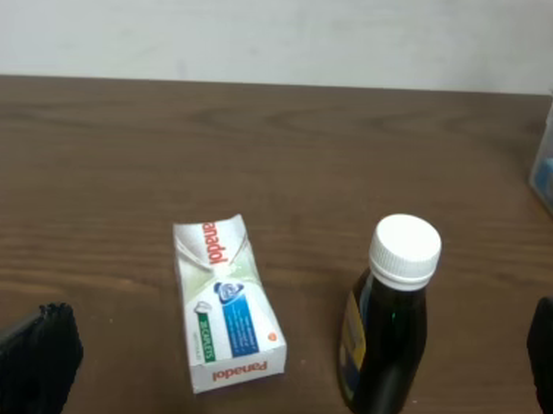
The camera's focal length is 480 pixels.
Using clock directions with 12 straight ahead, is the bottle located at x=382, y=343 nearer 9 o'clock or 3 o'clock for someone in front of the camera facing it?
9 o'clock.
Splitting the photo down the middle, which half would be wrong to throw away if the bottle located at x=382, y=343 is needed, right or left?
Right.
